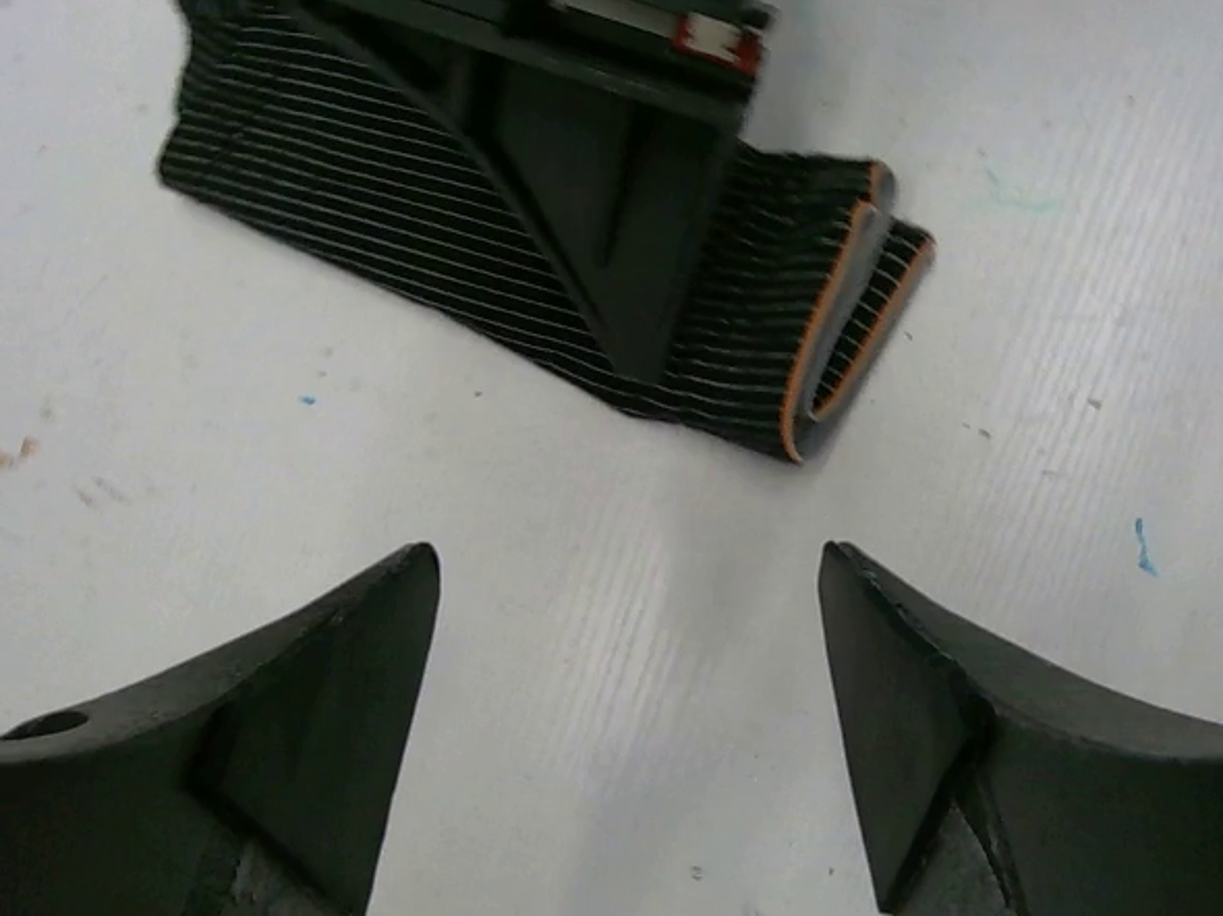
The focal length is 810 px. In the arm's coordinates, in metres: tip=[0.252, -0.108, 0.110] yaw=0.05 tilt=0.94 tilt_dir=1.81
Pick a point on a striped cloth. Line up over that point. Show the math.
Striped cloth: at (293, 139)
Spot straight below the gripper: (729, 529)
Error right in the picture ≈ -0.151 m
Error up in the picture ≈ 0.133 m
Picture right, in the arm's axes = (cos(yaw), sin(yaw)) = (cos(0.05), sin(0.05)) = (0.999, 0.050)
Picture up, in the arm's axes = (-sin(yaw), cos(yaw)) = (-0.050, 0.999)
Move = error right · picture right + error up · picture up = -0.151 · (0.999, 0.050) + 0.133 · (-0.050, 0.999) = (-0.157, 0.125) m
Goal = tip + move = (0.252, -0.108) + (-0.157, 0.125) = (0.095, 0.017) m
Length of the move = √((-0.157)² + 0.125²) = 0.201 m
Already lined up (within 0.02 m)? 0.201 ≥ 0.02, so no
